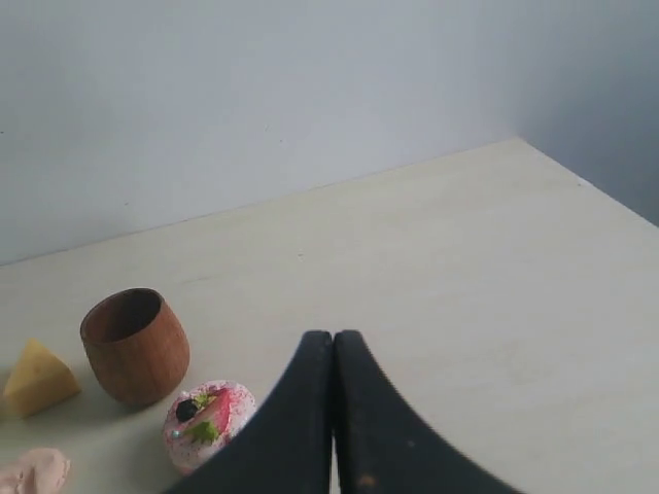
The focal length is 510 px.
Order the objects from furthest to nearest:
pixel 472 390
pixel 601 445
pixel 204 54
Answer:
pixel 204 54
pixel 472 390
pixel 601 445

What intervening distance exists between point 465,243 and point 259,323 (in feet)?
0.770

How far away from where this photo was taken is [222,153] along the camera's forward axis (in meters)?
0.641

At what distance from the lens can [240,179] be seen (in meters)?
0.666

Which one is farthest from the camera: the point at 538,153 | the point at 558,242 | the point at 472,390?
the point at 538,153

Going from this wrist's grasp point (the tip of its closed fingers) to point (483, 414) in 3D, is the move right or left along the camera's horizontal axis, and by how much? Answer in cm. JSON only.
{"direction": "right", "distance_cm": 11.2}

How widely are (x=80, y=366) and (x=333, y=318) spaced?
0.238 meters

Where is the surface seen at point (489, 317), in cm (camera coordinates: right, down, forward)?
(14.3, 8.0, 45.2)

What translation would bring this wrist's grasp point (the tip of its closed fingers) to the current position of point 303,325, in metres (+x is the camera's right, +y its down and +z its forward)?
(-0.025, 0.059, 0.357)

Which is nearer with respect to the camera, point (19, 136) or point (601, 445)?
point (601, 445)

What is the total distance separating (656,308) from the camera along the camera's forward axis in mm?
433

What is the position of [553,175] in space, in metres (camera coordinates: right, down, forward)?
(0.282, -0.065, 0.640)

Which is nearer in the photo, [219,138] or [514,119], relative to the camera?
[219,138]

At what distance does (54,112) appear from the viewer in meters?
0.570

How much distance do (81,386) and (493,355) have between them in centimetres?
35.6

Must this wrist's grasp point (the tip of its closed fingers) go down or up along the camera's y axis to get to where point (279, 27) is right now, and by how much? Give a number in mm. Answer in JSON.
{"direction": "up", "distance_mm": 260}

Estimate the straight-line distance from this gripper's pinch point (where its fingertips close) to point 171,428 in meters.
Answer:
0.280

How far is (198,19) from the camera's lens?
0.552 metres

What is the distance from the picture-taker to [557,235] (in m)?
0.537

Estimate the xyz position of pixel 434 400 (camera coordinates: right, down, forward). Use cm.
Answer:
(8.1, 13.2, 38.7)

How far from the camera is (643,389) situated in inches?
14.57

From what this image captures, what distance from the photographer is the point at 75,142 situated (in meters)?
0.592

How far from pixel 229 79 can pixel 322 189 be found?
0.191 m

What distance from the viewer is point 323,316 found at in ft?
1.585

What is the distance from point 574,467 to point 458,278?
0.203m

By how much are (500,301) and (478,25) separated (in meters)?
0.357

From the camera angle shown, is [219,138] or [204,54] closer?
[204,54]
